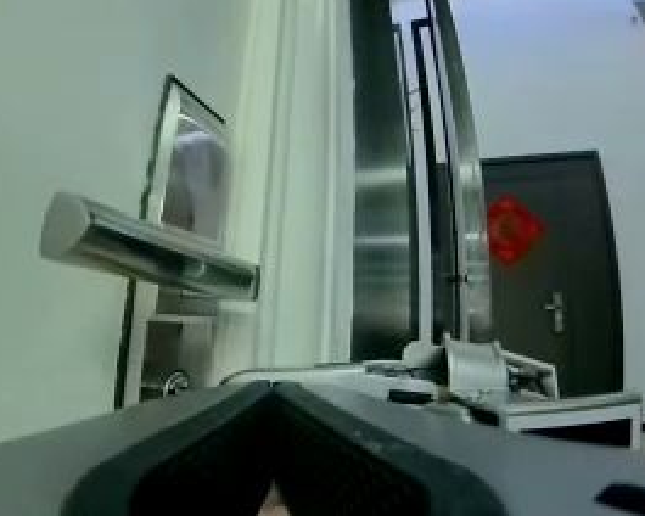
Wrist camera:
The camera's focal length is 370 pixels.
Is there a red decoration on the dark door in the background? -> Yes, a red decoration is on the dark door.
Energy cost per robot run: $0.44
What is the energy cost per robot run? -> The energy cost per robot run is $0.44.
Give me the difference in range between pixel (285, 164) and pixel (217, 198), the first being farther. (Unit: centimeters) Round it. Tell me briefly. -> Estimated 5 cm.
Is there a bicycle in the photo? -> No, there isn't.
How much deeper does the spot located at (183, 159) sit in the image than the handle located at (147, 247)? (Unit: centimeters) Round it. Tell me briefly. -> 11 cm farther.
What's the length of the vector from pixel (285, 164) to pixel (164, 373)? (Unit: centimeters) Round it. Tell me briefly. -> Roughly 19 cm.
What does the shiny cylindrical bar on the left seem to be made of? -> Shiny metal
